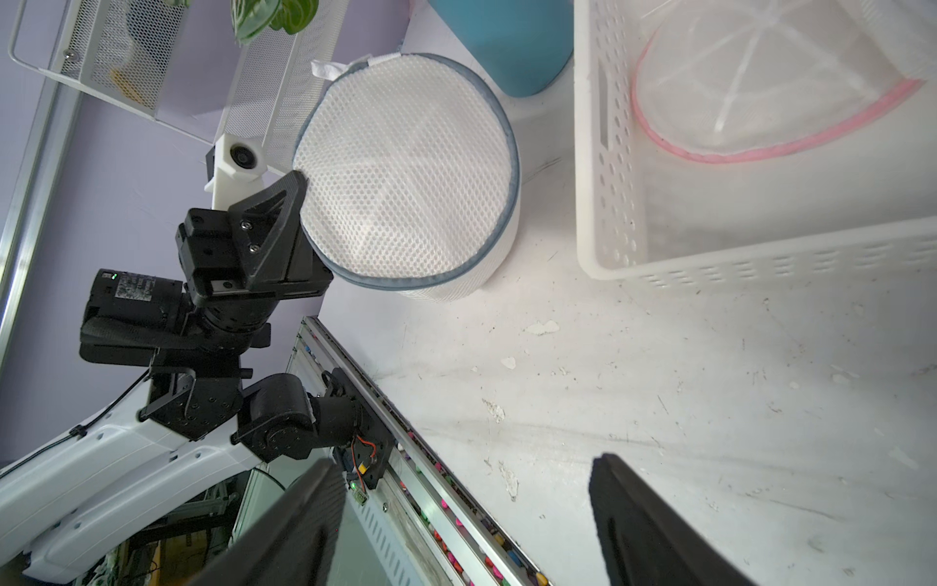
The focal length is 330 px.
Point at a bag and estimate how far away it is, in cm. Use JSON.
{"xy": [405, 167], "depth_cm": 22.2}
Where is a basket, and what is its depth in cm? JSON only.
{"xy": [588, 151], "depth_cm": 21.4}
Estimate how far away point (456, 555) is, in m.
0.325
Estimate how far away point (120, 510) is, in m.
0.330
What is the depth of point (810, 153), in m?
0.200
